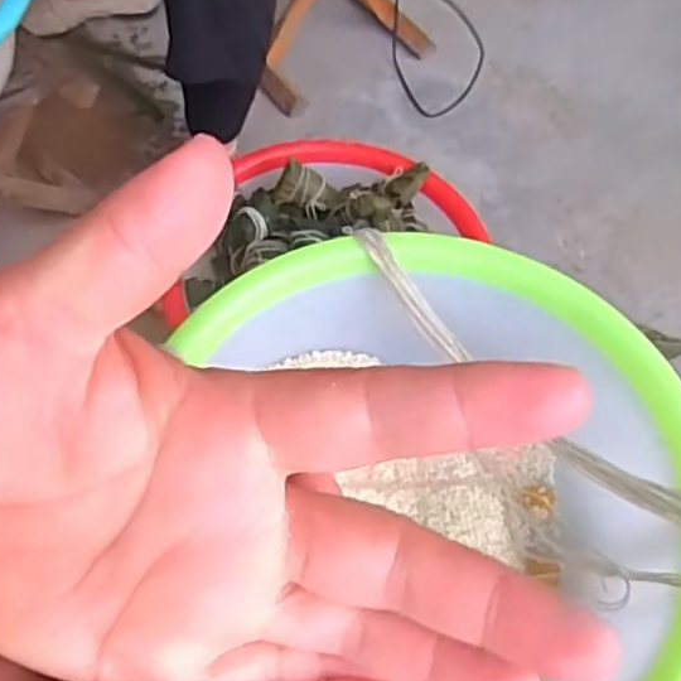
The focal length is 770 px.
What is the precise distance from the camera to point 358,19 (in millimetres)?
1211

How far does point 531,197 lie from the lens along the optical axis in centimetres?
105.4

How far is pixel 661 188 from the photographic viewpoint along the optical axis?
3.499 ft

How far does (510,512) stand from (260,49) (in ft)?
1.610

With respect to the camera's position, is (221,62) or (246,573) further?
(221,62)

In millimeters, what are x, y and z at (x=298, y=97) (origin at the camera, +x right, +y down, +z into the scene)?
(-61, -340, 1101)

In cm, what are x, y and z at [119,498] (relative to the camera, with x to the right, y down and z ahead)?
(-5.0, 3.6, 17.1)

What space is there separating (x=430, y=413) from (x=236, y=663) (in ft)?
0.265

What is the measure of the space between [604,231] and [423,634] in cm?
94.4

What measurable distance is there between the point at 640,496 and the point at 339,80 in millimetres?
854

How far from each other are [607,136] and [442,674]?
1.065 meters

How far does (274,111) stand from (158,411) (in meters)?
0.986

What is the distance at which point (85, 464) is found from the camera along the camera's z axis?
169 millimetres

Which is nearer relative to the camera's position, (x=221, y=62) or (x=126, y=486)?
(x=126, y=486)

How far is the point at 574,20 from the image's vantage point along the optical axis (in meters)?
1.222

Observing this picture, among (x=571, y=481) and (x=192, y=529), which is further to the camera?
(x=571, y=481)

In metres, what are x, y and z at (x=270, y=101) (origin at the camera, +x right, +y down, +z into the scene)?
(-0.099, -0.332, 1.090)

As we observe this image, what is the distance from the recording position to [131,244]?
0.509ft

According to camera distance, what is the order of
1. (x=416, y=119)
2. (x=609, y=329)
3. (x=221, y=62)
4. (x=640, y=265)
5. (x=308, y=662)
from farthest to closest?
(x=416, y=119) > (x=640, y=265) > (x=221, y=62) > (x=609, y=329) > (x=308, y=662)

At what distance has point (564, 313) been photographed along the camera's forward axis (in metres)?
0.530

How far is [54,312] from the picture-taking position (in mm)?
157

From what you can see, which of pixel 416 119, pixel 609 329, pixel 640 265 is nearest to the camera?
pixel 609 329

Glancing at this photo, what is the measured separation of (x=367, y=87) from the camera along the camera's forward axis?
1146 mm
